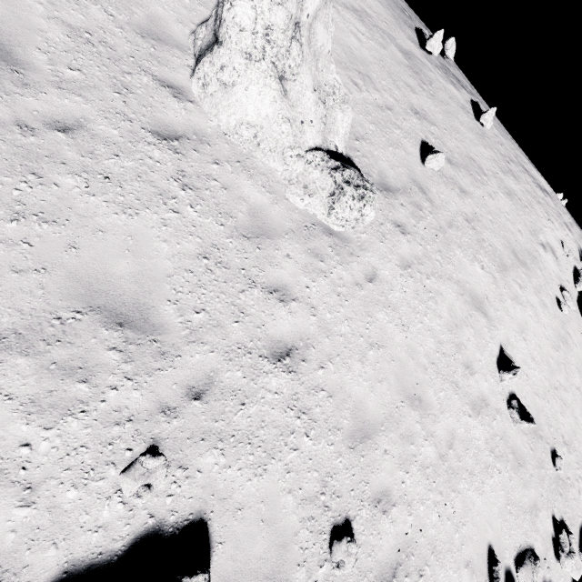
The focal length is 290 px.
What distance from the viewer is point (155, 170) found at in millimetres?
4590

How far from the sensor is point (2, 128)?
367cm

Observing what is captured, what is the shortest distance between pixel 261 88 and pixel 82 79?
278 centimetres

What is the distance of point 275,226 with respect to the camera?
5.58 m

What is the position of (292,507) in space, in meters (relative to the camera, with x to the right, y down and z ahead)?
(0.02, 3.17, 4.26)

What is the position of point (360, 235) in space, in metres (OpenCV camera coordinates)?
(1.63, -1.31, 6.80)

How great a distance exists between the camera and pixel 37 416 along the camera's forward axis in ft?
10.1

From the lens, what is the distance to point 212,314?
14.4ft

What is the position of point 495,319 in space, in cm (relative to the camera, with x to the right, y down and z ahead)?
(640, 90, 912)

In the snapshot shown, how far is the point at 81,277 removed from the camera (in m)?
3.63

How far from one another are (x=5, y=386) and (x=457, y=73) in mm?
19648

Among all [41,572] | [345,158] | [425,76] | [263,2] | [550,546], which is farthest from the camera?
[425,76]

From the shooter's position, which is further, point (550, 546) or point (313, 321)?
point (550, 546)

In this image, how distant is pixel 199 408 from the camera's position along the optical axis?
3.94 m

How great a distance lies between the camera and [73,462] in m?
3.12

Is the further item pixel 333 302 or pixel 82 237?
pixel 333 302

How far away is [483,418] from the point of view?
7492 millimetres

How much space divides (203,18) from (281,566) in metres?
9.96

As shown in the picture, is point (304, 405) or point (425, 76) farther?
point (425, 76)

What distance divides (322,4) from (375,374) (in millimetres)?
7333

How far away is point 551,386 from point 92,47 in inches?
601

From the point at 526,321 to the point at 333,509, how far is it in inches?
389

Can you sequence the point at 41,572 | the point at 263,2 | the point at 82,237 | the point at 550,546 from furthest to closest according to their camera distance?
the point at 550,546, the point at 263,2, the point at 82,237, the point at 41,572
